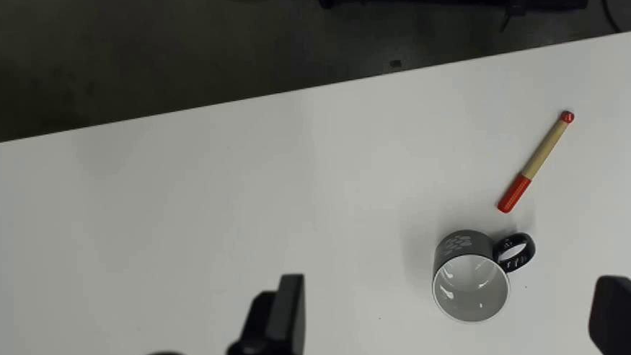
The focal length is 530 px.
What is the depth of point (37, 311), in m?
0.859
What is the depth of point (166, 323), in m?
0.815
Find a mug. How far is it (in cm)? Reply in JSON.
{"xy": [471, 289], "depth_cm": 66.5}
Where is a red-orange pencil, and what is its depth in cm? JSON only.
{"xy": [523, 180], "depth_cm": 64.3}
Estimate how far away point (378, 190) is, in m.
0.692
